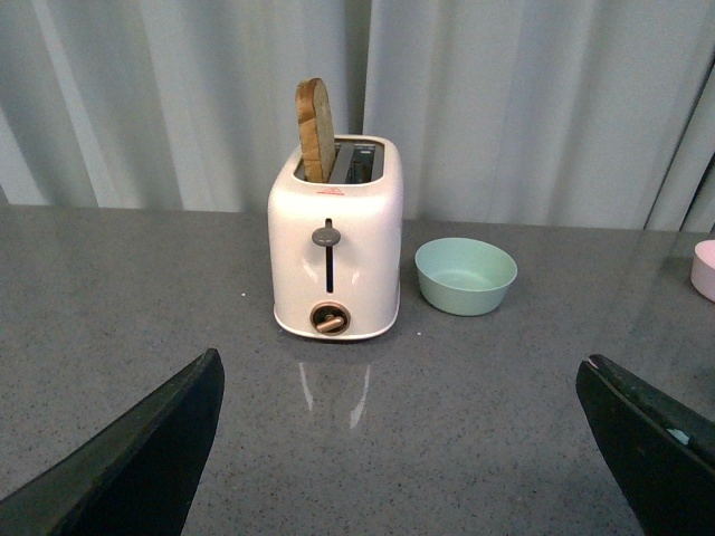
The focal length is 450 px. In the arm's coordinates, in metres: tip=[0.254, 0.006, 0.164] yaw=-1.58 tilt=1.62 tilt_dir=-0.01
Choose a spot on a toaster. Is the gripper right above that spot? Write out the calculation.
Toaster: pixel (335, 251)
Where the gripper would land: below the picture
Error right in the picture ≈ -0.024 m
Error up in the picture ≈ 0.279 m
Picture right, in the arm's axes = (cos(yaw), sin(yaw)) = (cos(-1.58), sin(-1.58)) = (-0.009, -1.000)
Picture up, in the arm's axes = (-sin(yaw), cos(yaw)) = (1.000, -0.009)
Move = error right · picture right + error up · picture up = -0.024 · (-0.009, -1.000) + 0.279 · (1.000, -0.009) = (0.279, 0.021) m
New position = tip + move = (0.254, 0.006) + (0.279, 0.021) = (0.533, 0.027) m
Distance to move = √(0.279² + 0.021²) = 0.280 m
Lined up (within 0.02 m)? 0.280 ≥ 0.02, so no
